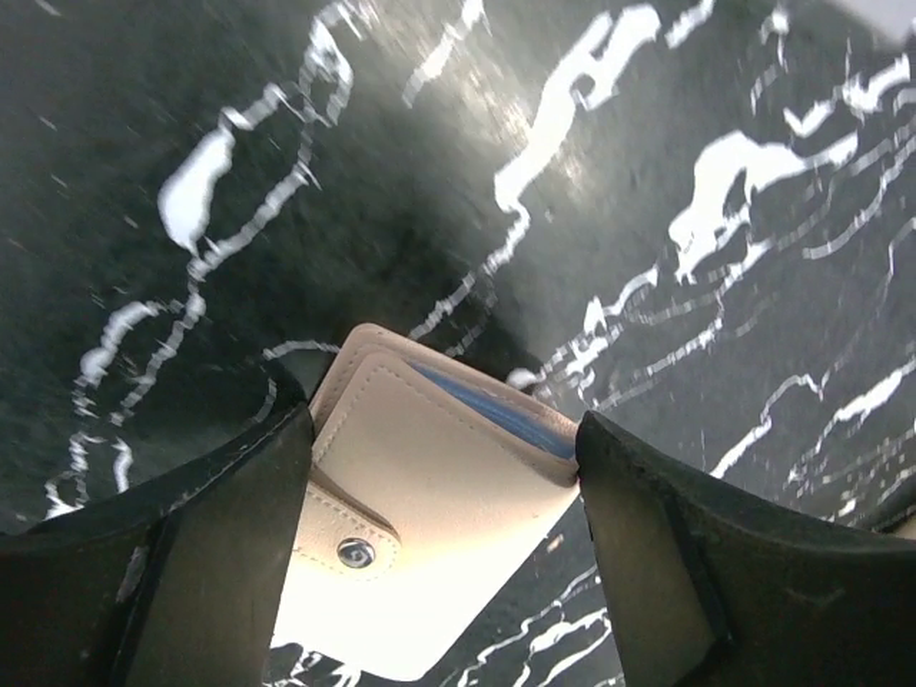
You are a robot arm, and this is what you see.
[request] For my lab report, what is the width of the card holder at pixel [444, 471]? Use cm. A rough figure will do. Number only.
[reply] 6
